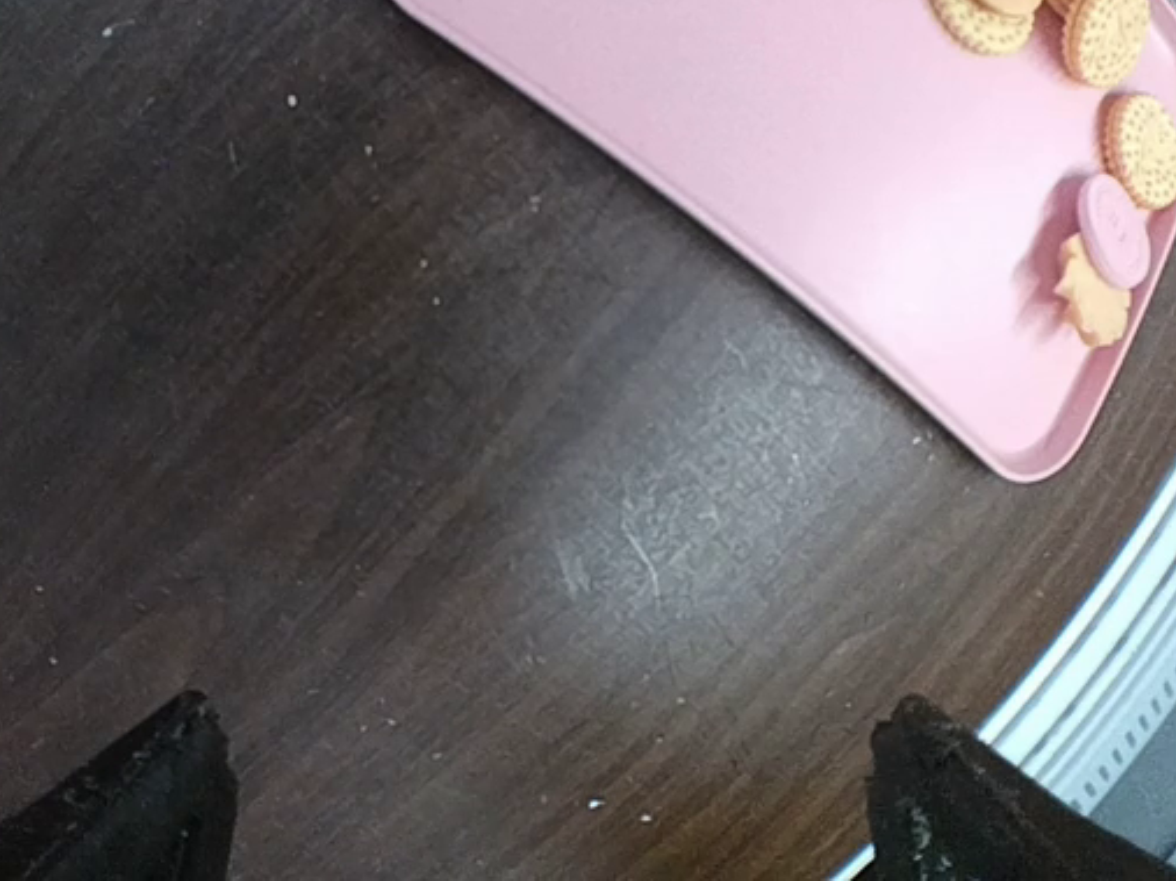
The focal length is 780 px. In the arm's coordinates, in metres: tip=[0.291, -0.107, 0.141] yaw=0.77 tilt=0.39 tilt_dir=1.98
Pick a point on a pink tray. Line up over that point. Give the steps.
Pink tray: pixel (772, 77)
Where the gripper would land: (487, 498)
Gap right in the picture: about 0.087 m
Gap up in the picture: about 0.127 m
Picture right, in the arm's axes = (cos(yaw), sin(yaw)) = (cos(0.77), sin(0.77)) = (0.718, 0.696)
Picture up, in the arm's axes = (-sin(yaw), cos(yaw)) = (-0.696, 0.718)
Move = gap right * picture right + gap up * picture up = 0.087 * (0.718, 0.696) + 0.127 * (-0.696, 0.718) = (-0.026, 0.152) m
New position = tip + move = (0.291, -0.107) + (-0.026, 0.152) = (0.265, 0.045) m
Length of the move = sqrt((-0.026)^2 + 0.152^2) = 0.154 m
Lined up before the move (within 0.02 m)? 0.154 >= 0.02, so no
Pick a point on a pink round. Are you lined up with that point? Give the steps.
Pink round: pixel (1114, 228)
Where the gripper would land: (487, 498)
Gap right in the picture: about 0.231 m
Gap up in the picture: about 0.088 m
Picture right, in the arm's axes = (cos(yaw), sin(yaw)) = (cos(0.77), sin(0.77)) = (0.718, 0.696)
Picture up, in the arm's axes = (-sin(yaw), cos(yaw)) = (-0.696, 0.718)
Move = gap right * picture right + gap up * picture up = 0.231 * (0.718, 0.696) + 0.088 * (-0.696, 0.718) = (0.105, 0.224) m
New position = tip + move = (0.291, -0.107) + (0.105, 0.224) = (0.396, 0.117) m
Length of the move = sqrt(0.105^2 + 0.224^2) = 0.247 m
Lined up (within 0.02 m)? 0.247 >= 0.02, so no
